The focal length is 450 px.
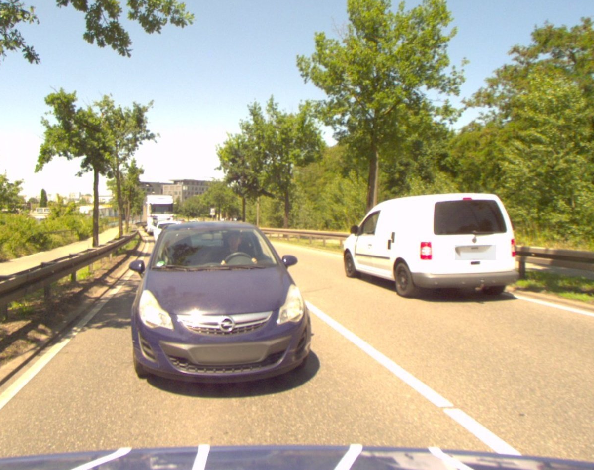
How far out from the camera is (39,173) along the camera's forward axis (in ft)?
44.9

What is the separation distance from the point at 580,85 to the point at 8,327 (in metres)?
26.3

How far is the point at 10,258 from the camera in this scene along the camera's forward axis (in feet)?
46.9

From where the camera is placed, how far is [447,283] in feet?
22.9

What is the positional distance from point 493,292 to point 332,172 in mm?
42894

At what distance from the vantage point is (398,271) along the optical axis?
8.53 meters

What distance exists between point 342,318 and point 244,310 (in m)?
3.73

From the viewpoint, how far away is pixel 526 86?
24890 mm

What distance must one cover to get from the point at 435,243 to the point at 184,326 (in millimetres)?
4834

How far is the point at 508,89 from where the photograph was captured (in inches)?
1033

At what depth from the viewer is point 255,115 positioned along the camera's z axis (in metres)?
29.8

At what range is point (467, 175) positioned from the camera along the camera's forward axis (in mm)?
35340

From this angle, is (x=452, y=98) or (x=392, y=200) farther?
(x=392, y=200)

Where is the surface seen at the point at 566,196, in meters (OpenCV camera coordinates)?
(10.81, -1.66, 21.55)

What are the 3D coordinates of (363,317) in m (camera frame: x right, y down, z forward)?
(0.94, 1.29, 7.53)

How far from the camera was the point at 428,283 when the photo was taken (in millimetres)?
7651

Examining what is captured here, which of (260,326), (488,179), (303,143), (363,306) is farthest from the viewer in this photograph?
(488,179)

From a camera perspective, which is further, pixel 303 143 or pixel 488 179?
pixel 488 179

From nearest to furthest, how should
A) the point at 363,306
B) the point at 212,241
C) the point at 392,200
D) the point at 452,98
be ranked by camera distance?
the point at 212,241 < the point at 363,306 < the point at 452,98 < the point at 392,200

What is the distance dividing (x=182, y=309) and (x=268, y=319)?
742mm

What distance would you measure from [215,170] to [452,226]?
118 ft

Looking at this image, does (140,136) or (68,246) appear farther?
(140,136)

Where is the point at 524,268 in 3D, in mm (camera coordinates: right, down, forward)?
(2903, 437, 6808)
